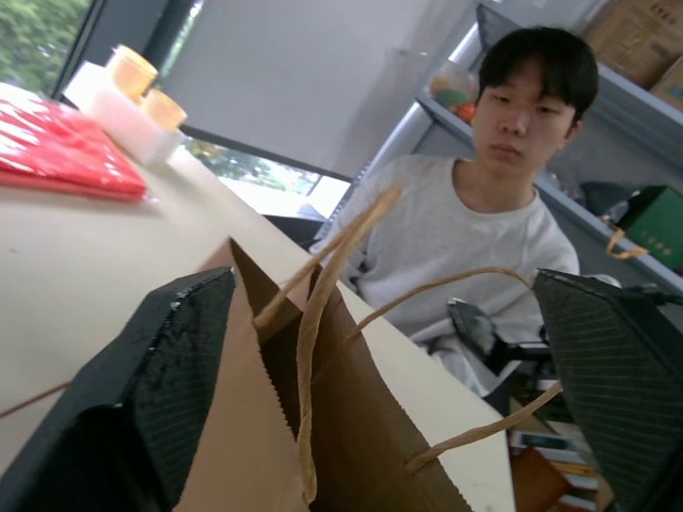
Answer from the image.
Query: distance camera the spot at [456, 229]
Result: About 81.0cm
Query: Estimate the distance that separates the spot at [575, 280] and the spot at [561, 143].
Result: About 69.4cm
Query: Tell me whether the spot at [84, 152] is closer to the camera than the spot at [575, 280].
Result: Nope
